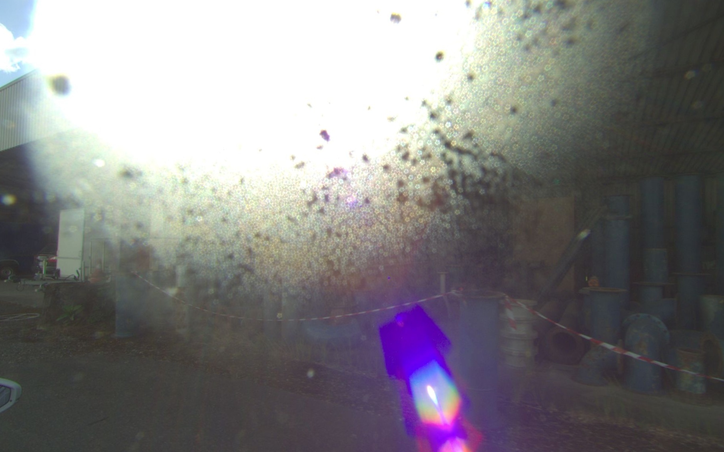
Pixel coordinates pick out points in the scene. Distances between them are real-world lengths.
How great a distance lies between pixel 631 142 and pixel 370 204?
40.6ft

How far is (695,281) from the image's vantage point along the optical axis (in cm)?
545

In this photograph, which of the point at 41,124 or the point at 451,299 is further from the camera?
the point at 41,124

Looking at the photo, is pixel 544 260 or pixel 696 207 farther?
pixel 544 260

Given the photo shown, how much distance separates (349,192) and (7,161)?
1645cm

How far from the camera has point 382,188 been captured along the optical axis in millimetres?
19967

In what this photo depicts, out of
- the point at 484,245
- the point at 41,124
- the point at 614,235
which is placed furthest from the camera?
the point at 484,245

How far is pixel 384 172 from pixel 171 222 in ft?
30.3

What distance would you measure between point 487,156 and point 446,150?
1570 mm

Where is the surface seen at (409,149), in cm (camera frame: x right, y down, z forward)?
(169, -261, 1400)

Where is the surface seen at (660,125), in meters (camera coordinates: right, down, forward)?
(8.12, -2.62, 10.58)

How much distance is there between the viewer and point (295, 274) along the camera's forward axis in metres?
5.74

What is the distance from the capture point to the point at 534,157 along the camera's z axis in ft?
45.4

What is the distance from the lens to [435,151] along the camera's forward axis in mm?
13530

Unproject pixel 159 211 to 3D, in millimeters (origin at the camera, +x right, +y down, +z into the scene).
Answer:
(-5360, -367, 10545)

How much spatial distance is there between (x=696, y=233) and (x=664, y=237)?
1.31 ft

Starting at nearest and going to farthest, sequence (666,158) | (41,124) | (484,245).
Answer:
(41,124) < (666,158) < (484,245)

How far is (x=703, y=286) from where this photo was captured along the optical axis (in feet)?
17.8

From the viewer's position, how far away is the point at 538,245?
1090 centimetres

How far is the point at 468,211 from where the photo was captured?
18599 mm

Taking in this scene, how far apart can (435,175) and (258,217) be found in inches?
316

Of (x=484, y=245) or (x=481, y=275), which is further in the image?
(x=484, y=245)

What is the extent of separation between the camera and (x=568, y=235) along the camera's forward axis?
34.3 feet
